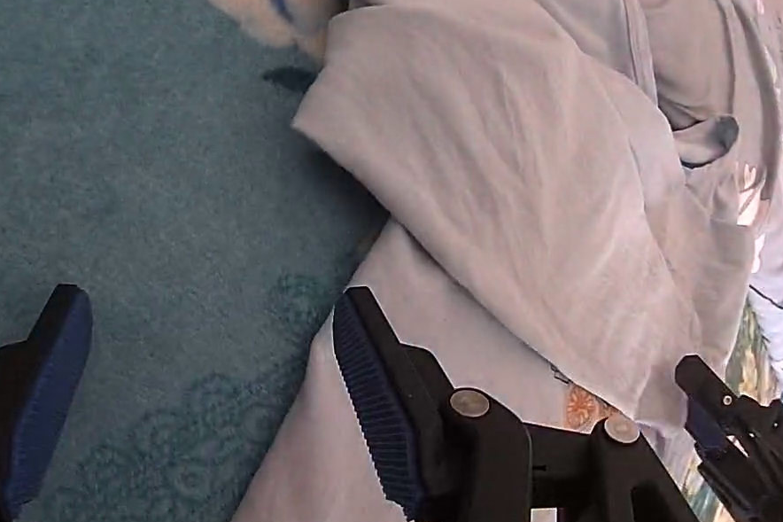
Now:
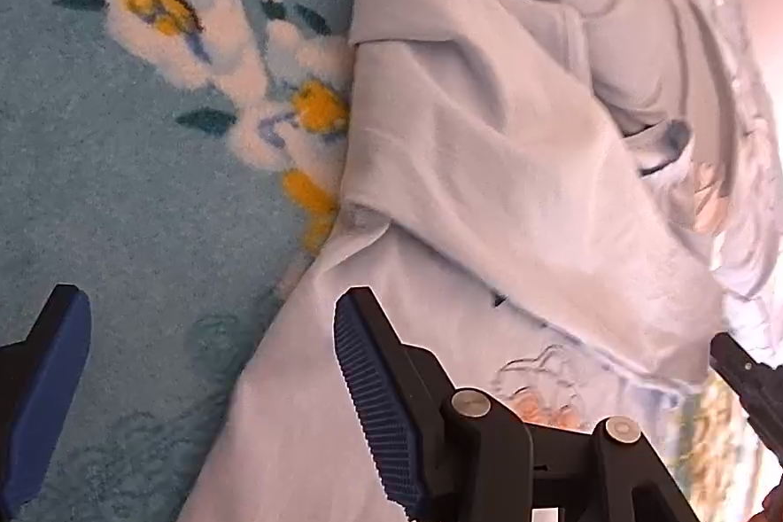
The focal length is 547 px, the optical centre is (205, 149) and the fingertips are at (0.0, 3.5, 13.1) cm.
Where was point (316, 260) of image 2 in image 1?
[388, 224]
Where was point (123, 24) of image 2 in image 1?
out of view
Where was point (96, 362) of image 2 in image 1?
[175, 318]
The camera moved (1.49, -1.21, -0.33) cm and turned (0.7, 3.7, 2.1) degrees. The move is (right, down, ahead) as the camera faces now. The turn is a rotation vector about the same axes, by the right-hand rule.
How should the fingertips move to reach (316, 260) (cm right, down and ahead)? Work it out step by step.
Match in image 1: (388, 224)
Lens distortion: too large to triangulate
Estimated depth ≈ 17.3 cm
Right of the camera = (x − centre x) × depth ÷ focal length = (316 − 205) × 17.3 ÷ 547 = 3.5 cm
Down from the camera = (y − centre y) × depth ÷ focal length = (260 − 149) × 17.3 ÷ 547 = 3.5 cm
From the fingertips = (right, down, depth) − fingertips = (3.5, 3.5, 17.3) − (0.0, 3.5, 13.1) = (3.5, 0.0, 4.2) cm
Between the fingers? no
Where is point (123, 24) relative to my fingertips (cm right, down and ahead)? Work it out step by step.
Match in image 1: out of view, so can't triangulate
Estimated depth ≈ 17.5 cm
Right of the camera = (x − centre x) × depth ÷ focal length = (123 − 205) × 17.5 ÷ 547 = -2.6 cm
Down from the camera = (y − centre y) × depth ÷ focal length = (24 − 149) × 17.5 ÷ 547 = -4.0 cm
From the fingertips = (right, down, depth) − fingertips = (-2.6, -4.0, 17.5) − (0.0, 3.5, 13.1) = (-2.6, -7.5, 4.4) cm
Between the fingers? no
